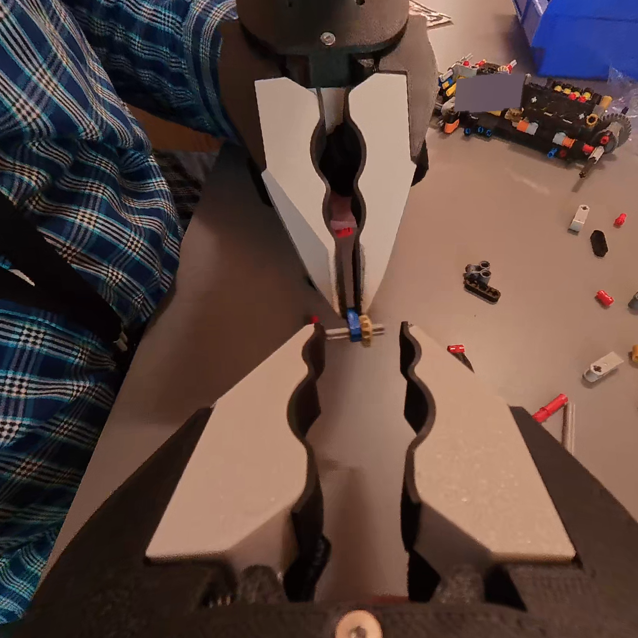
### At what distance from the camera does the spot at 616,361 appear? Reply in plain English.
Estimated at 19.5 cm.

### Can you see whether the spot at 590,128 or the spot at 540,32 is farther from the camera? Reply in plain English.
The spot at 540,32 is further away.

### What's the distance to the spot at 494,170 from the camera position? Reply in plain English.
Approximately 32.5 cm.

